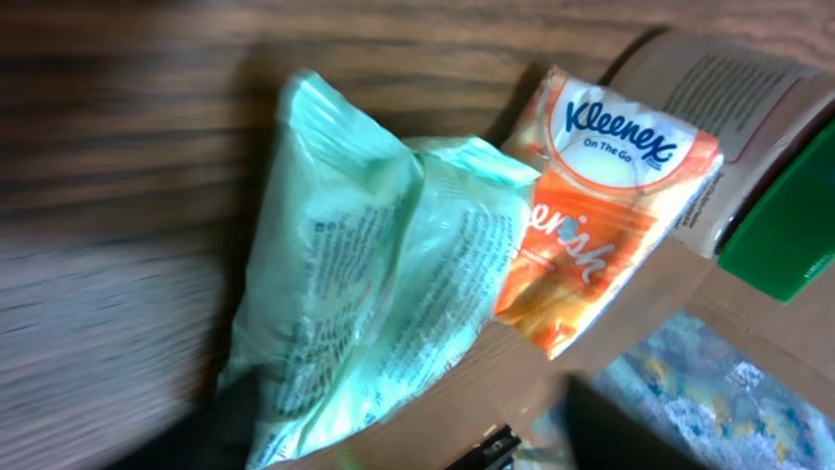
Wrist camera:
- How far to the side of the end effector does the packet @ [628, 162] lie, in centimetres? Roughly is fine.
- Right by 6 cm
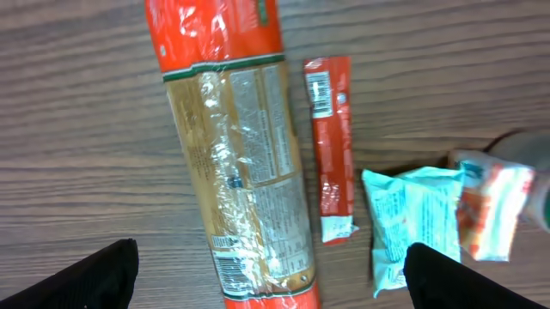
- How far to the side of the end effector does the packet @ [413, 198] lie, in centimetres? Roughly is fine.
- Right by 11 cm
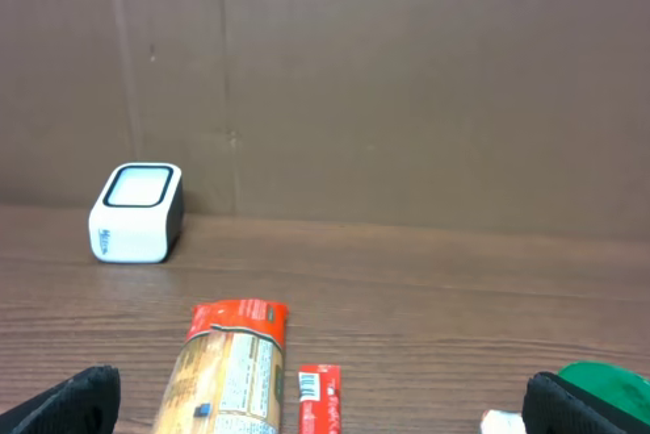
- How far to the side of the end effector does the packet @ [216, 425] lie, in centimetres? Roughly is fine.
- Left by 7 cm
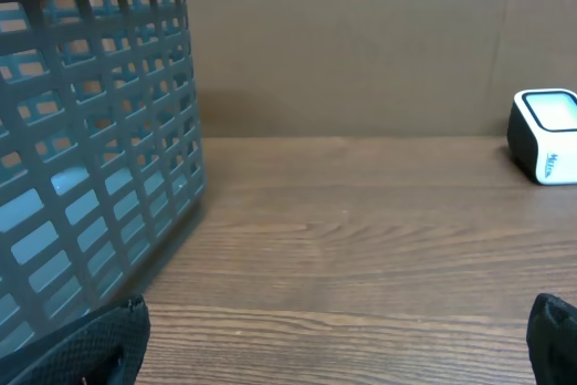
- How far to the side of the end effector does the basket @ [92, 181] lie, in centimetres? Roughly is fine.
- Left by 16 cm
